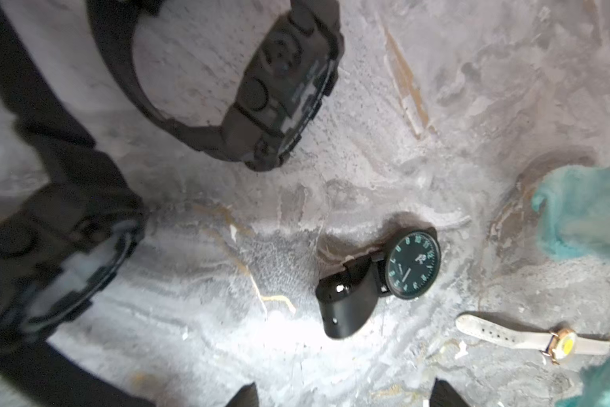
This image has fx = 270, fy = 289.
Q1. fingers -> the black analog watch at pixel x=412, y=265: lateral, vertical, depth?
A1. Right 39 mm, up 7 mm, forward 70 mm.

